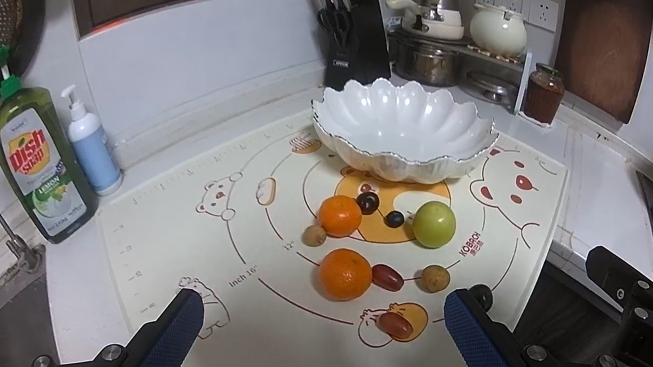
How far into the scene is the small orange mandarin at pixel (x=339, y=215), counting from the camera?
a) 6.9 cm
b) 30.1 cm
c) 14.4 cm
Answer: b
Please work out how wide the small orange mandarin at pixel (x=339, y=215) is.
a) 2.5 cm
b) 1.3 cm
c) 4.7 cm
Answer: c
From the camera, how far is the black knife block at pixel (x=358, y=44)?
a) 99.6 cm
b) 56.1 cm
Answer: b
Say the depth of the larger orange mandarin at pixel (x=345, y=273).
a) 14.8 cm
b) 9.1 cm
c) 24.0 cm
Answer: c
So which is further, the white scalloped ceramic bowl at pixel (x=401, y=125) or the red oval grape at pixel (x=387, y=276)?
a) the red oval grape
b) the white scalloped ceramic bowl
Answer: b
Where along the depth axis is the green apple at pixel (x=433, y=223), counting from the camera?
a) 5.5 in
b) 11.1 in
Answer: b
